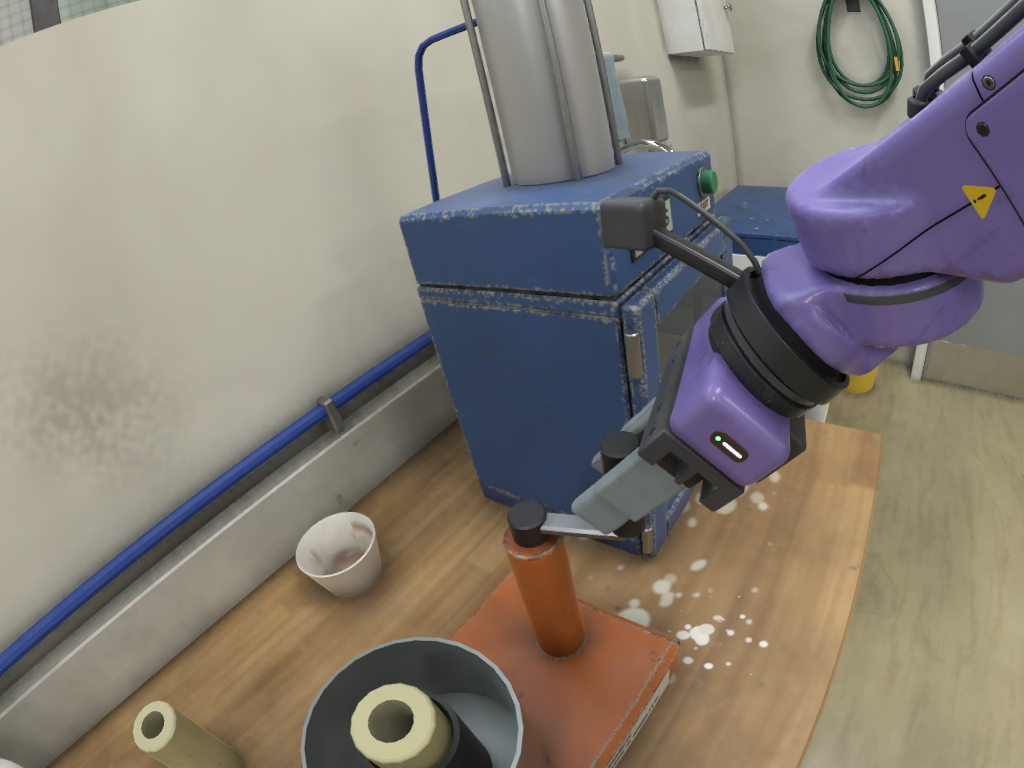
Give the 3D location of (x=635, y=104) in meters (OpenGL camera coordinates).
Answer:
(0.321, 0.726, -1.152)

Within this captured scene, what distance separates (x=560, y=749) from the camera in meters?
0.329

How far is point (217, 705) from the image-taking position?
442 mm

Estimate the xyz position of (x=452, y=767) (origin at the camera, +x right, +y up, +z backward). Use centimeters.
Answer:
(-3.8, -24.8, -26.1)

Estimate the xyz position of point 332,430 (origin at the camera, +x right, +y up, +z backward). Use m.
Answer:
(-0.260, -0.067, -0.700)

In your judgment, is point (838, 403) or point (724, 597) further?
point (838, 403)

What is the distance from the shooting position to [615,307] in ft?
1.276

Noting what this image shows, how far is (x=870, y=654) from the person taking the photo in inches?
39.43

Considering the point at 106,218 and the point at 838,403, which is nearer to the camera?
the point at 106,218

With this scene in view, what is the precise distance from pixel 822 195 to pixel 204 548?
0.691 m

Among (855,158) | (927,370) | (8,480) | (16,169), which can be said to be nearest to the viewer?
(855,158)

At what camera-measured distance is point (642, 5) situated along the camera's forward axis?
48.01 inches

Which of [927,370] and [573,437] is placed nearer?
[573,437]

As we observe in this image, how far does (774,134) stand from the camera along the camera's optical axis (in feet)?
6.185

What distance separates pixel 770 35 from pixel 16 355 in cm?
255.7

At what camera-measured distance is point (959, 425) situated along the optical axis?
1.562 metres

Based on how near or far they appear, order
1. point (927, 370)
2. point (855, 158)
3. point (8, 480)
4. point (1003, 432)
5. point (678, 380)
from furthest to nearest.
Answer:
1. point (927, 370)
2. point (1003, 432)
3. point (8, 480)
4. point (678, 380)
5. point (855, 158)

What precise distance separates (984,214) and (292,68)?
72.8cm

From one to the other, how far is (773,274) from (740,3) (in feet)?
7.669

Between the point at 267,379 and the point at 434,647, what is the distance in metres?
0.437

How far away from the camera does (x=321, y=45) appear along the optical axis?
0.566 metres

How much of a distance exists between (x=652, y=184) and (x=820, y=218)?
0.941ft

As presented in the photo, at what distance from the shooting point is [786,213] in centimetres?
150.8
